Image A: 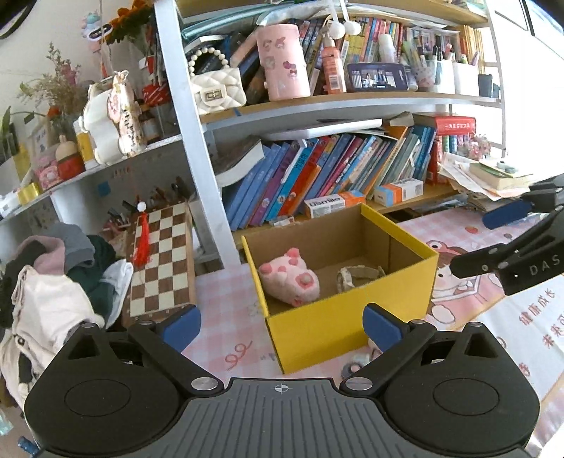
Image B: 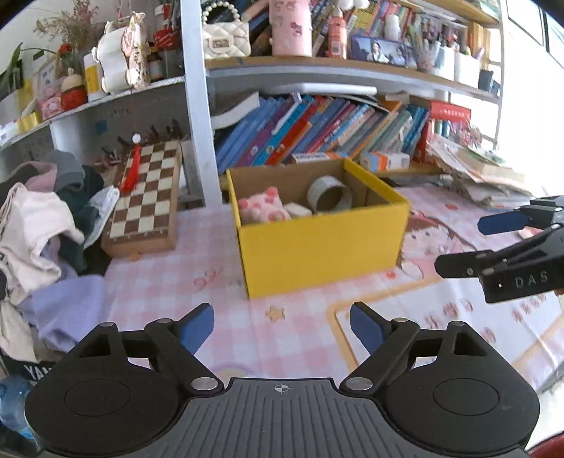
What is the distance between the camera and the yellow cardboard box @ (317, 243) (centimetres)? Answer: 32.7 centimeters.
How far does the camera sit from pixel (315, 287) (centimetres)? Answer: 37.3 centimeters.
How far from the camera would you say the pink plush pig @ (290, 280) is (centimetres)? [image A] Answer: 41.2 centimeters.
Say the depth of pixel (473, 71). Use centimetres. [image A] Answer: 47.7 centimeters.
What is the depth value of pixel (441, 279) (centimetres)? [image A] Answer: 42.2 centimeters.
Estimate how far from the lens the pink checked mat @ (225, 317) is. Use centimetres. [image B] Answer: 33.2 centimeters.
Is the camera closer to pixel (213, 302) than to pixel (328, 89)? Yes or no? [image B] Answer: Yes.
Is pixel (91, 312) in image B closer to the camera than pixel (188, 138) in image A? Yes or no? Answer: Yes.
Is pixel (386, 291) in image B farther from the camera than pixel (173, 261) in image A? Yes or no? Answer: No.
